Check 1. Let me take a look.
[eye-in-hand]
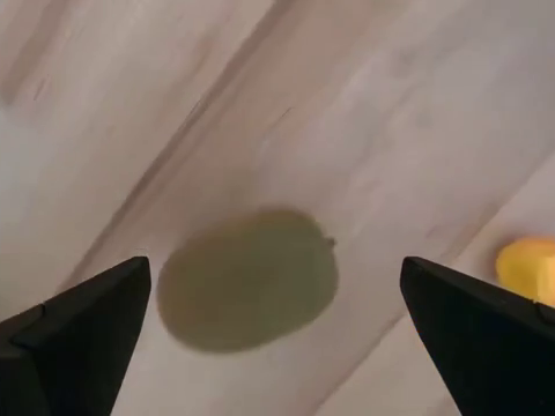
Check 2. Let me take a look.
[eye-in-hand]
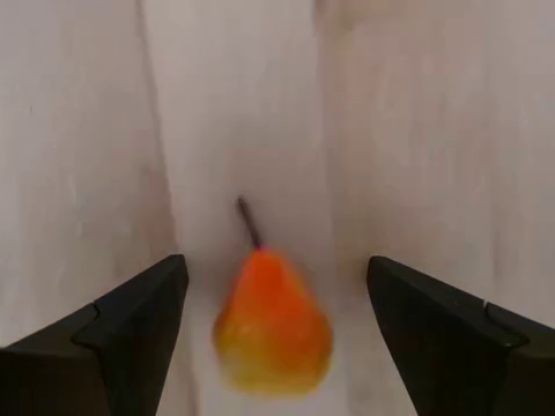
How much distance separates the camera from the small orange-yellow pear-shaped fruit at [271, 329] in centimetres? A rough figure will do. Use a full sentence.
In camera coordinates, the small orange-yellow pear-shaped fruit at [271, 329] has a depth of 9 centimeters.

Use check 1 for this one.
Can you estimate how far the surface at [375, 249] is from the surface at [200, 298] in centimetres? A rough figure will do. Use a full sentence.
As the crow flies, the surface at [200, 298] to the surface at [375, 249] is 9 centimeters.

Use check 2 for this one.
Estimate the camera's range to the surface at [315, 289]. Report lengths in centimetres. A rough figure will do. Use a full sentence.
The z-distance from the camera to the surface at [315, 289] is 11 centimeters.

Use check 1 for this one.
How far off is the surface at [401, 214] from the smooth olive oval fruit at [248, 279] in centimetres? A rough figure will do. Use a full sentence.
The surface at [401, 214] lies at a distance from the smooth olive oval fruit at [248, 279] of about 8 centimeters.

